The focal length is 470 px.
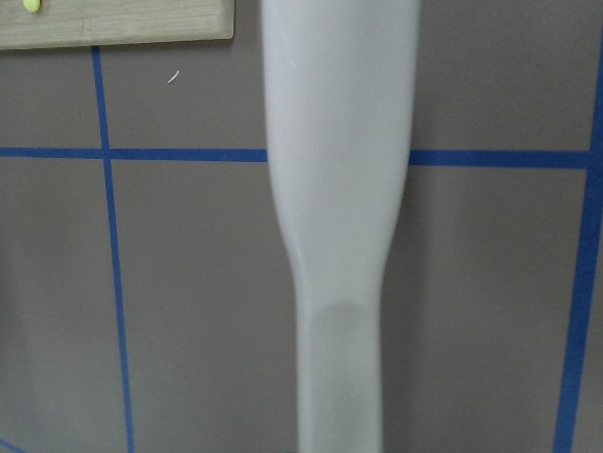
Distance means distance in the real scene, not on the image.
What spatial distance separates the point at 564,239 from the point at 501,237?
34 millimetres

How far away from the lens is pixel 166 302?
1.434 ft

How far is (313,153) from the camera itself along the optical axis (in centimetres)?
11.6

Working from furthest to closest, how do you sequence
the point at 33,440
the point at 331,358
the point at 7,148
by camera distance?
the point at 33,440, the point at 7,148, the point at 331,358

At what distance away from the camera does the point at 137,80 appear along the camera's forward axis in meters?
0.402

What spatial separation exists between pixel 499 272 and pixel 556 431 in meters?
0.105

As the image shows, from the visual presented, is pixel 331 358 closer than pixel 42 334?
Yes

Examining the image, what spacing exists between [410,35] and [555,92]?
185 mm

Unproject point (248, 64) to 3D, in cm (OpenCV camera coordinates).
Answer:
(-3.9, -12.0, 34.8)

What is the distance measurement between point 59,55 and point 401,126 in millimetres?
432

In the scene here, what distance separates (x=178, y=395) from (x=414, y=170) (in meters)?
0.311

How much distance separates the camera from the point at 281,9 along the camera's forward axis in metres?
0.113

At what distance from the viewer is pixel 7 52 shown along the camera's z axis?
0.479m

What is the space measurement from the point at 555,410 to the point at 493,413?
0.037 metres

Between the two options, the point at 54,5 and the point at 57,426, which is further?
the point at 57,426

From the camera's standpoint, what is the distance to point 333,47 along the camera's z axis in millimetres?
110

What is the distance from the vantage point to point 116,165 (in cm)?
43.4

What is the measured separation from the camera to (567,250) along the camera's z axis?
0.271 meters

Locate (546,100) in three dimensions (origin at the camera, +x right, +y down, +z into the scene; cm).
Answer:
(13.5, -6.9, 26.3)

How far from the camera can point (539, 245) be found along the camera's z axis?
27.8 cm

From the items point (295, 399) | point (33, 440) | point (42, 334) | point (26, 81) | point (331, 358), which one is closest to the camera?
point (331, 358)

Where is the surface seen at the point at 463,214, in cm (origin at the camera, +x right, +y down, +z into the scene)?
(10.1, -0.7, 29.5)

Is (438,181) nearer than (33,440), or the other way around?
(438,181)
